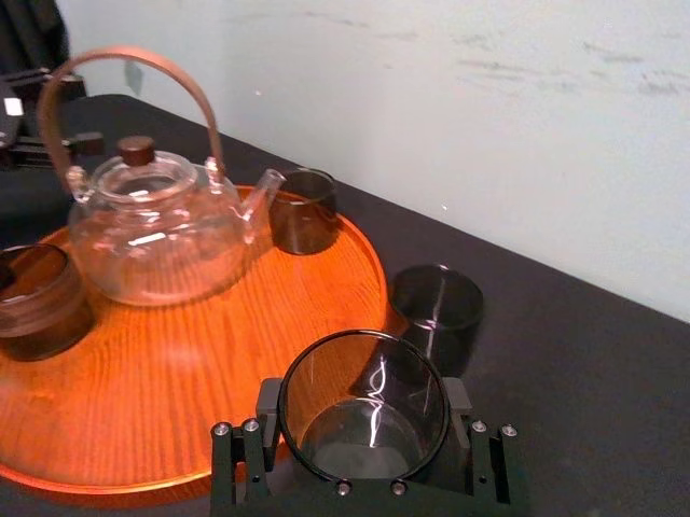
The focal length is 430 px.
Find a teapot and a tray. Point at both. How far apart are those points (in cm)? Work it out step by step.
Teapot: at (164, 231), depth ~ 31.9 cm
Tray: at (109, 419), depth ~ 27.0 cm
Offset in the image plane ~ 12.6 cm
Depth offset = 31.9 - 27.0 = 4.9 cm
Total distance = sqrt(offset in the image plane**2 + depth offset**2) = sqrt(12.6**2 + 4.9**2) = 13.5 cm
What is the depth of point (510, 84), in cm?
36.1
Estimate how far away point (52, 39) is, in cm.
89.0
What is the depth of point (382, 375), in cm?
19.5
